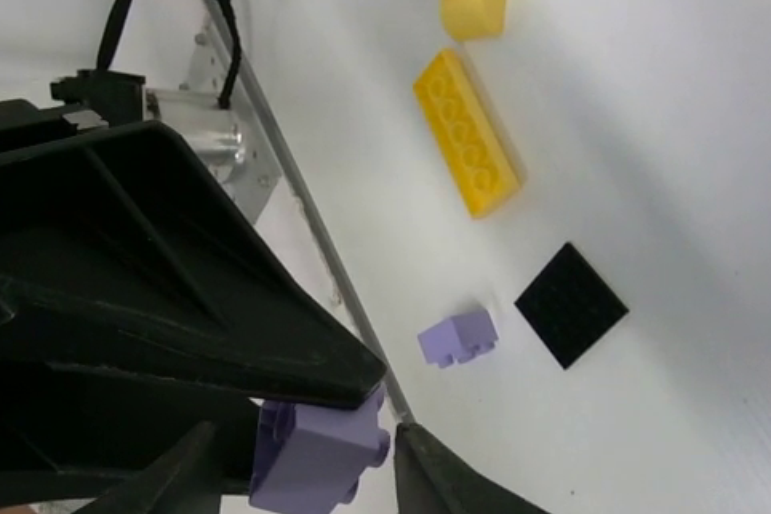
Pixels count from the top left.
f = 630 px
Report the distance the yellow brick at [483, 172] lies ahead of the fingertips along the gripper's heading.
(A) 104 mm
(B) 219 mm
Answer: B
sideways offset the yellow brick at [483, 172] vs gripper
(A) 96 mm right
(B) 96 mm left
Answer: A
